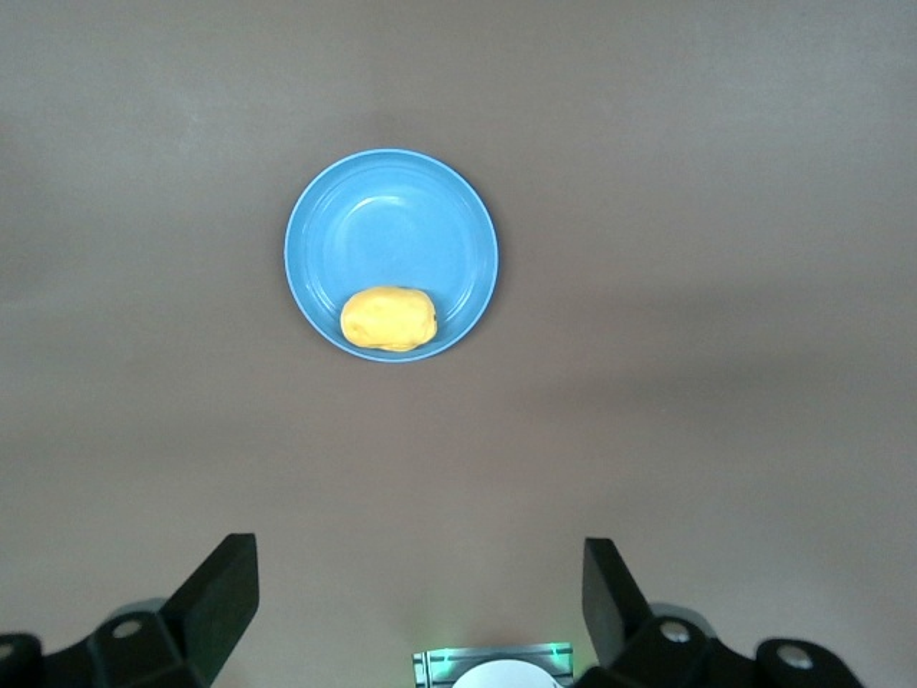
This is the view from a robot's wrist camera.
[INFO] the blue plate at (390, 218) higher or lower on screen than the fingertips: Higher.
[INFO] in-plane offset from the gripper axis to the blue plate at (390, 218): Left by 53 mm, then up by 138 mm.
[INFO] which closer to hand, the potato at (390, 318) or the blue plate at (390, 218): The potato.
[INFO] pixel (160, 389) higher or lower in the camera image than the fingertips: Higher.
